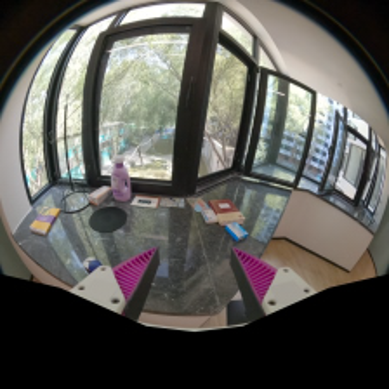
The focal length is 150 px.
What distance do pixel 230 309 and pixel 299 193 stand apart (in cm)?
156.5

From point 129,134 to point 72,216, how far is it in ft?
1.959

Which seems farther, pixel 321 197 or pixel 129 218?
pixel 321 197

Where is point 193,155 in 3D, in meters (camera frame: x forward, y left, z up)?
(0.850, 0.006, 0.220)

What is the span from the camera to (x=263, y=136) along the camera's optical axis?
4.144ft

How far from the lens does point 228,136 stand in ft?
3.927

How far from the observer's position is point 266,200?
1.111 meters

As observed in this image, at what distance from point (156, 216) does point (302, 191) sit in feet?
5.790

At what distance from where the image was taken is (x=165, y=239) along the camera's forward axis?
0.651 m

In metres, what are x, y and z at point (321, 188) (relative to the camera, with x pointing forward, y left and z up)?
(1.556, -1.791, 0.078)

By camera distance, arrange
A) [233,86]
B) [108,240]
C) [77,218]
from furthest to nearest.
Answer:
[233,86]
[77,218]
[108,240]

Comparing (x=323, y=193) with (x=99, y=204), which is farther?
(x=323, y=193)

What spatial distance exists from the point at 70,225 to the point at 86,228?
11.6cm

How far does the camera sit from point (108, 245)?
1.795 feet

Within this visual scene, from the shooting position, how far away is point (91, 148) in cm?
76.8

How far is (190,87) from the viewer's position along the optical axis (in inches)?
24.55

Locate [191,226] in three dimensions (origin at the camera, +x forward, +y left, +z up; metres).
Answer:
(0.749, 0.014, -0.163)

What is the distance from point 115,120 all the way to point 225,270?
98.3cm

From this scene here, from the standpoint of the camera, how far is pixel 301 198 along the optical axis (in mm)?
1613

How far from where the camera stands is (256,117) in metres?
1.195

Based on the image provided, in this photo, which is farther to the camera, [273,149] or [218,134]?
[273,149]

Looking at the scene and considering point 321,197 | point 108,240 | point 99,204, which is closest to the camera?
point 108,240

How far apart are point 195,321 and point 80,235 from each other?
0.622 meters
